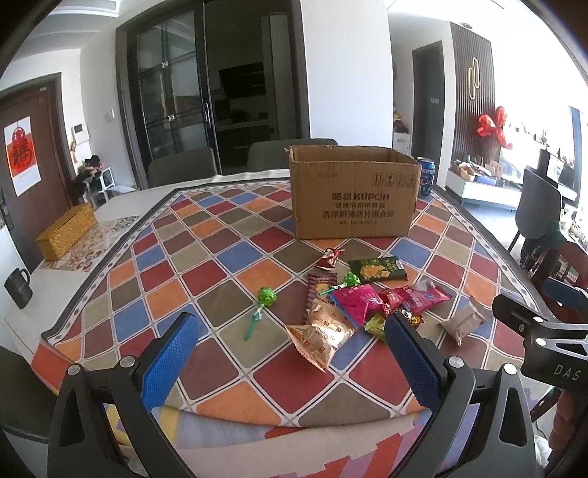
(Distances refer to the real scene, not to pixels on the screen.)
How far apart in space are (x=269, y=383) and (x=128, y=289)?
317 mm

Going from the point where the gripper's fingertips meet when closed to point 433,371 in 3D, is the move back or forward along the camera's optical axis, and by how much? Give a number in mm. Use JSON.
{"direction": "back", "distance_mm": 72}

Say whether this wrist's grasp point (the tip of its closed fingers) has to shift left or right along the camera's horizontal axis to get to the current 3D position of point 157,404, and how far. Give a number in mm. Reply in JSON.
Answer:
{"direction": "left", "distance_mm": 48}

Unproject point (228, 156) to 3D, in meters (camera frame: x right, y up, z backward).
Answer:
(-1.001, 1.485, -3.272)

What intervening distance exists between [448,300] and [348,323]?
169 mm

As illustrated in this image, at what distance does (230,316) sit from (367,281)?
0.202 meters

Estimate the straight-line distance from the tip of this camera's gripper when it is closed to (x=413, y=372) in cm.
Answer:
7.9

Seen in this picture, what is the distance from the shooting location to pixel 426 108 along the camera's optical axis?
2.507 m

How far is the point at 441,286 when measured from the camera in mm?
297

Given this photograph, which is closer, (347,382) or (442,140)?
(347,382)

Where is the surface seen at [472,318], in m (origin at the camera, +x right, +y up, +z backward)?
(0.224, -0.085, -0.202)

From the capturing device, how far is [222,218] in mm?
525

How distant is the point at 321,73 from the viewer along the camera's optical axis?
3.691 feet

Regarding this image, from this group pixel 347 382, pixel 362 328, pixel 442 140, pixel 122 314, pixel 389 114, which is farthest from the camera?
pixel 442 140

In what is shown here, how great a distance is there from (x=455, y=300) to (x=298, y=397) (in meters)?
0.264

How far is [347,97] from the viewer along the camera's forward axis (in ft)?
3.993

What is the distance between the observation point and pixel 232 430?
166mm

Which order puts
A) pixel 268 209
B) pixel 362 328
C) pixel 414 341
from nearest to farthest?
pixel 414 341, pixel 362 328, pixel 268 209

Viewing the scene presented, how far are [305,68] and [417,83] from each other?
2.583 meters

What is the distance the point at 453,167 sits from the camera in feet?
6.408

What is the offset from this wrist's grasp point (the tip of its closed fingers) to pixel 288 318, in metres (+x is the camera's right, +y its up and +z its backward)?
(-0.003, -0.053, -0.154)

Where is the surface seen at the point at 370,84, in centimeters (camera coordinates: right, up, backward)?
(53.2, 110.7, -113.9)

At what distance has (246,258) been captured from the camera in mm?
393

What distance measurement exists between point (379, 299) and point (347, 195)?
18.1cm

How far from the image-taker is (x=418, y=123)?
107.07 inches

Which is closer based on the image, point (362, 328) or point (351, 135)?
point (362, 328)
